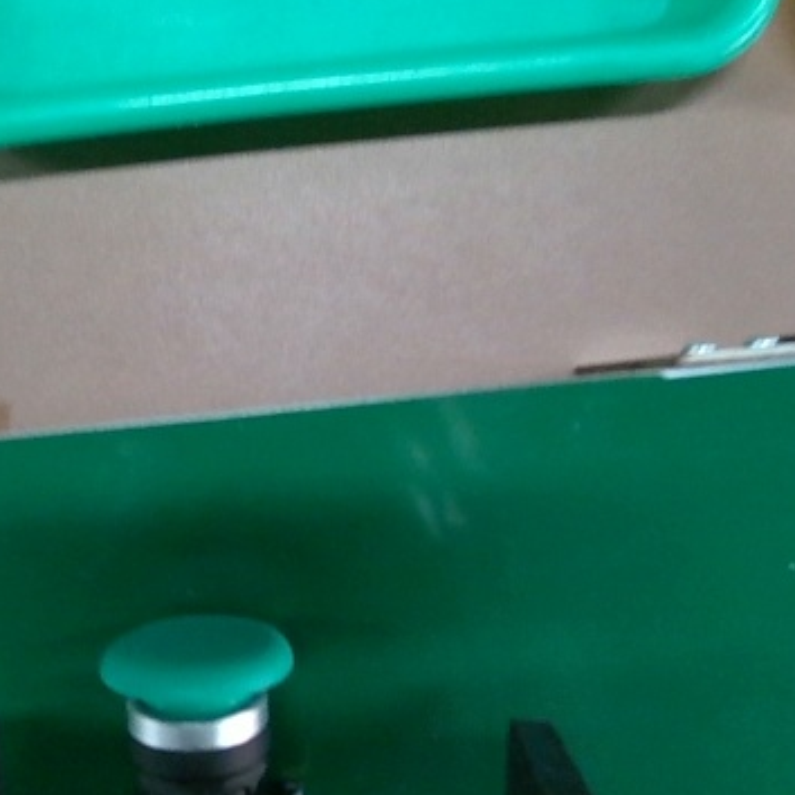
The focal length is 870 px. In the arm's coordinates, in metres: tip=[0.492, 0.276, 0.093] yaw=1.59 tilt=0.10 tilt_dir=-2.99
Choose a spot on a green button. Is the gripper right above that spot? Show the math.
Green button: pixel (194, 782)
Spot straight below the gripper: (261, 737)
Offset right in the image ≈ -0.013 m
Offset up in the image ≈ -0.007 m
Image right, in the arm's axes = (cos(yaw), sin(yaw)) = (cos(1.59), sin(1.59)) = (-0.019, 1.000)
Image up, in the arm's axes = (-sin(yaw), cos(yaw)) = (-1.000, -0.019)
Move = offset right × image right + offset up × image up = -0.013 × (-0.019, 1.000) + (-0.007) × (-1.000, -0.019) = (0.007, -0.013) m
Target = tip + move = (0.492, 0.276) + (0.007, -0.013) = (0.499, 0.263) m
Distance to move = √(0.007² + (-0.013)²) = 0.015 m
Lined up (within 0.02 m)? 0.015 < 0.02, so yes
